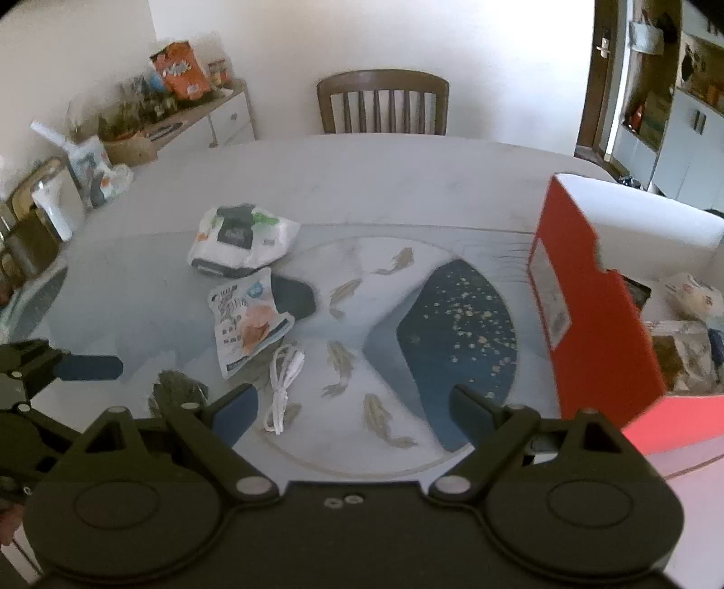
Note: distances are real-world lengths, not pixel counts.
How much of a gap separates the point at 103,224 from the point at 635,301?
2.516ft

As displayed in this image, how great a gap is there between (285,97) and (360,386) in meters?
1.208

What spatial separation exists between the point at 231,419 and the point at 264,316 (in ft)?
0.628

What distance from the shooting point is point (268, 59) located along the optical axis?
0.940 m

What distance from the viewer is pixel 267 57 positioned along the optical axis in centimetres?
93.4

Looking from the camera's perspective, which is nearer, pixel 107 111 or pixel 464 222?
pixel 464 222

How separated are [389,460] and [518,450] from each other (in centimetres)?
15.4

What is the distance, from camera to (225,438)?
93 millimetres

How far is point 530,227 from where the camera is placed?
355 millimetres

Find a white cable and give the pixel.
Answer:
[283, 389]

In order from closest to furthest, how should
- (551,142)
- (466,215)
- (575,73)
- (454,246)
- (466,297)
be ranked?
(466,297)
(454,246)
(466,215)
(575,73)
(551,142)

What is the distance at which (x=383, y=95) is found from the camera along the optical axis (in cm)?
101.5

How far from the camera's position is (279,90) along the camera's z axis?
3.411ft

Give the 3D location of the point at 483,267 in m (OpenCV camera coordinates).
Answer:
(0.126, -0.041, 0.315)

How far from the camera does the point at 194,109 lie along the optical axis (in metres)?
0.863

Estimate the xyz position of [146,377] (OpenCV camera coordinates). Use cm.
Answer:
(-19.0, 6.1, 25.8)

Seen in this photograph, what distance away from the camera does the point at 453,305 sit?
0.942 ft

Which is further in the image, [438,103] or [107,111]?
[438,103]
